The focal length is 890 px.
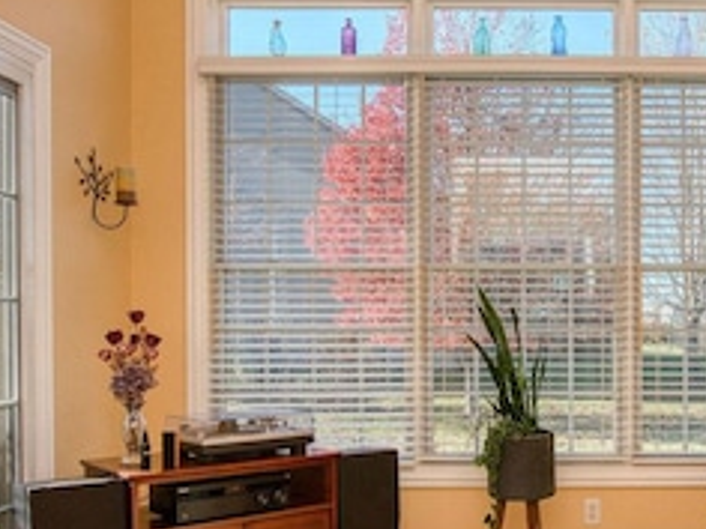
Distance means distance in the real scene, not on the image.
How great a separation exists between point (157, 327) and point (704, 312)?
8.16 feet

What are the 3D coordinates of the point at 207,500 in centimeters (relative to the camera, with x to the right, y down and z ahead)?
(-52, 90, 350)

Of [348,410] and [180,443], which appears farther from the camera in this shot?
[348,410]

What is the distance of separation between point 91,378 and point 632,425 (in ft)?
7.64

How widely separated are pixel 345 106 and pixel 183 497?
187 cm

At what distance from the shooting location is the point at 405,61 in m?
4.12

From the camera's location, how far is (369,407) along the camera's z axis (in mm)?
4174

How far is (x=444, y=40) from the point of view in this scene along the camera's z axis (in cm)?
420

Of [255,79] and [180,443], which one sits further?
[255,79]

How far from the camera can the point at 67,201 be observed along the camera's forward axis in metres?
3.88

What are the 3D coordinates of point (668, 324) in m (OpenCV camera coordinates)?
(1.44, 0.27, 3.88)

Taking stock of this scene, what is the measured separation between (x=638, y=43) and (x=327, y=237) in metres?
1.68

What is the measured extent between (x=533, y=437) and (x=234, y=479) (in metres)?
1.18

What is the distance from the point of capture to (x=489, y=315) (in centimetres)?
378

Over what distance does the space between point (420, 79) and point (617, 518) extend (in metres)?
2.19

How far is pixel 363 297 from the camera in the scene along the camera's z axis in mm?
4201

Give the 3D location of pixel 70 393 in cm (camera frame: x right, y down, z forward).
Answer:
(-107, 52, 384)

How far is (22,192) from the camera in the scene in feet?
12.3

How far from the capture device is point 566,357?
3980mm

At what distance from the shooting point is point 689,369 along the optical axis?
386cm
